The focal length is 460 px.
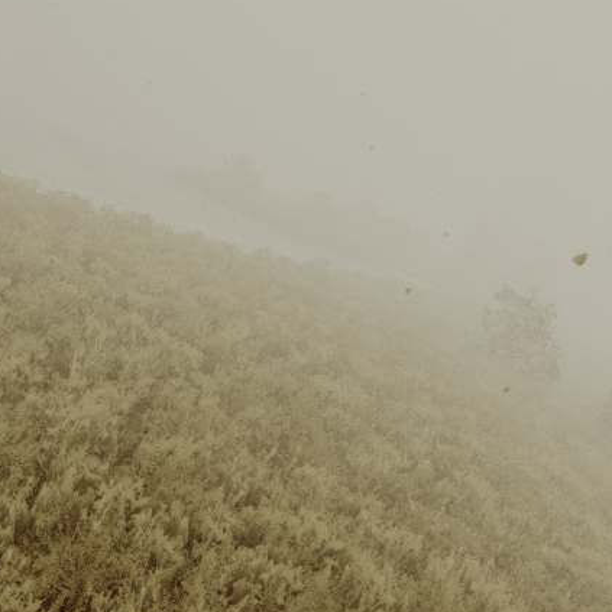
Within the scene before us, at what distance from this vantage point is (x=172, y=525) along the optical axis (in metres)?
4.68

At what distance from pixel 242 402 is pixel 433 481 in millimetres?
3187

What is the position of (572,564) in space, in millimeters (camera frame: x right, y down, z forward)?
(3630, 3504, 6441)

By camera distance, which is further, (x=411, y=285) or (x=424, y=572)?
(x=411, y=285)

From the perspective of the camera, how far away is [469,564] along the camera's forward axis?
585 cm

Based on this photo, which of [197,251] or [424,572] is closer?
[424,572]

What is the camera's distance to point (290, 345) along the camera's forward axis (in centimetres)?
919

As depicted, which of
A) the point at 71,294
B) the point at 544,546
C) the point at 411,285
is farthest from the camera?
the point at 411,285

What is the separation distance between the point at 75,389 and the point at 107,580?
106 inches

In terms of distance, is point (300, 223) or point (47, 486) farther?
point (300, 223)

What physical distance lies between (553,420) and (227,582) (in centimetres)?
1016

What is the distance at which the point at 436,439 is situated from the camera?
8838mm

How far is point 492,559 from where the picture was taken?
5.80 m

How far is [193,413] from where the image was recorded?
19.3ft

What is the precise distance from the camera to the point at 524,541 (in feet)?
20.7

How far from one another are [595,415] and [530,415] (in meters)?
3.48

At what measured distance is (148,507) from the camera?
4711 millimetres

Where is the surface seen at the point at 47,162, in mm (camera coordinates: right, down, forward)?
(-10474, -5845, 18660)

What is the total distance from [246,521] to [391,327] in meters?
9.92

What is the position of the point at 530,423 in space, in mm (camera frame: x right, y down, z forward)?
(5373, 2773, 11141)

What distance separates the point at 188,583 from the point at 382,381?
6.14m

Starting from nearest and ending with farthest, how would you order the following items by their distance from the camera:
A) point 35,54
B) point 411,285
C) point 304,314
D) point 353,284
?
1. point 304,314
2. point 353,284
3. point 411,285
4. point 35,54
